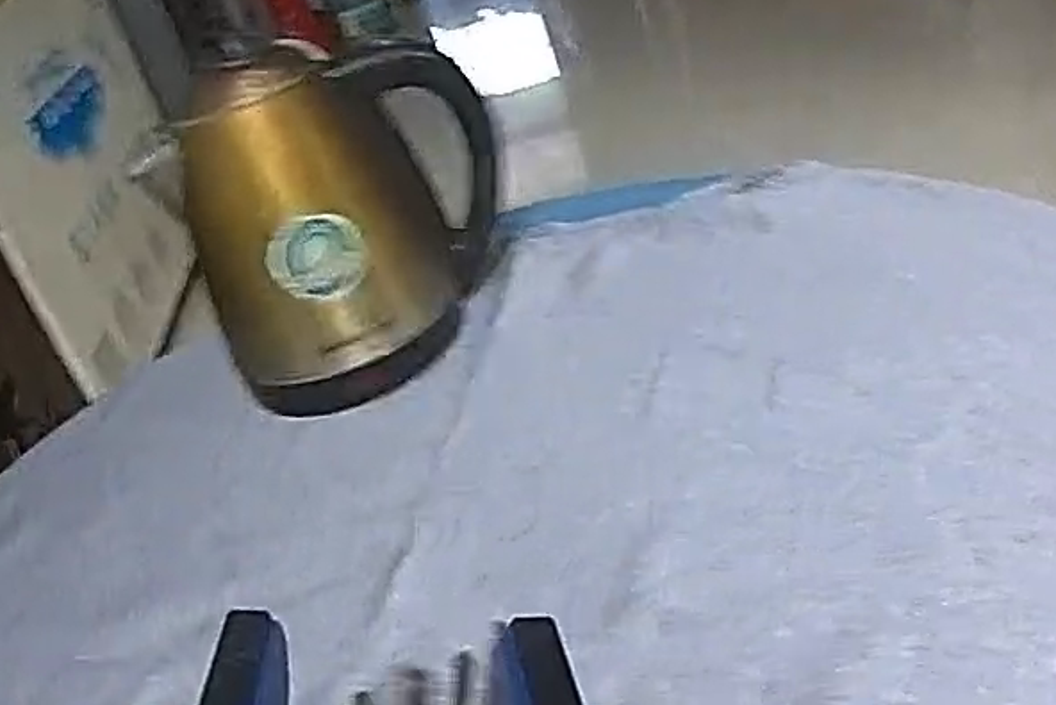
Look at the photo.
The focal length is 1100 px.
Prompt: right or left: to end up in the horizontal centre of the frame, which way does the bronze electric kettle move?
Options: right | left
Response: right

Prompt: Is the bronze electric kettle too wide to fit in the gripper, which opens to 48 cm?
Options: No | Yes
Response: No

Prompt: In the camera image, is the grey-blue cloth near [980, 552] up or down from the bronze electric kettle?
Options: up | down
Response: down

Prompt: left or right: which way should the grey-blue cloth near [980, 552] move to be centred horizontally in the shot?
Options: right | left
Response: left

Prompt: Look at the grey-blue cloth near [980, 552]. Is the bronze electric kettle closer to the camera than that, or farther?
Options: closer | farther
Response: farther

